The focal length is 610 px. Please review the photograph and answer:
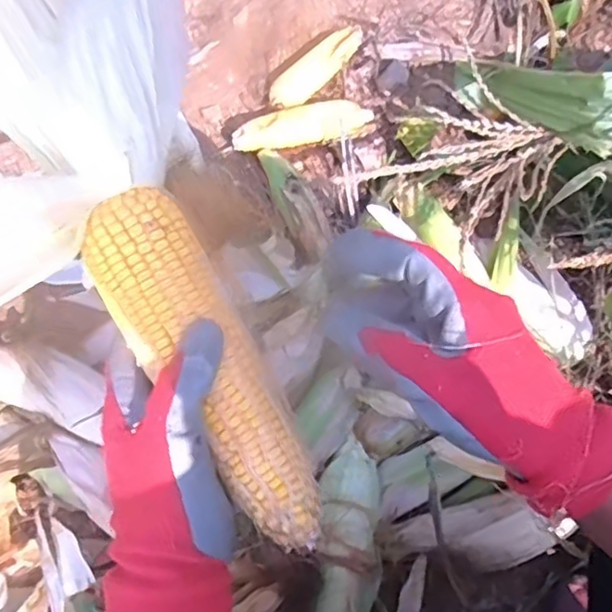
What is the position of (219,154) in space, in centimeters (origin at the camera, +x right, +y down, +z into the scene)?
(-13.2, -23.1, 92.9)

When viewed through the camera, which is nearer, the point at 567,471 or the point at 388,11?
the point at 567,471

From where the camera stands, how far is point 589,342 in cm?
76.1

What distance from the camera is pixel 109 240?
1.019 ft

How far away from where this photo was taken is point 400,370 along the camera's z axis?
0.264m

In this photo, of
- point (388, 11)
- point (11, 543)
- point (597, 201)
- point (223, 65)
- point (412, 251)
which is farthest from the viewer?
point (388, 11)

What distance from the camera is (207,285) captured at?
1.056 feet

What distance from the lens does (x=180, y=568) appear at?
0.925ft

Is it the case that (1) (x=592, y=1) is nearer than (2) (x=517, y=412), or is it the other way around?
(2) (x=517, y=412)

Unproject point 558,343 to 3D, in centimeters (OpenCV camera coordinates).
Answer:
(32.2, 4.8, 77.7)

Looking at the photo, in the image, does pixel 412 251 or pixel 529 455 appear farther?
pixel 412 251

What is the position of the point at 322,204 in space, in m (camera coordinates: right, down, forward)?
(0.024, -0.148, 0.890)

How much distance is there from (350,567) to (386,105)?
722 millimetres

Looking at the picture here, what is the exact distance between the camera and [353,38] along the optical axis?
1004 millimetres

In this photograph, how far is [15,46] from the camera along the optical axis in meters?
0.308

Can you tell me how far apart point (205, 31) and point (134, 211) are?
862 mm

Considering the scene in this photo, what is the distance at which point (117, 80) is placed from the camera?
12.46 inches

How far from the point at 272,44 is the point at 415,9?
28.5 cm

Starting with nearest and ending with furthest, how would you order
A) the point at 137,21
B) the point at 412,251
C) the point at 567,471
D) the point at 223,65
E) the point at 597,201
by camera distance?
the point at 567,471 < the point at 412,251 < the point at 137,21 < the point at 597,201 < the point at 223,65

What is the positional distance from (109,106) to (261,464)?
0.198 metres

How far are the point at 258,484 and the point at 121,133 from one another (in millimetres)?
193

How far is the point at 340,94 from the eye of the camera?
100.1 cm

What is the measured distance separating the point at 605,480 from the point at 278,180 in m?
0.675
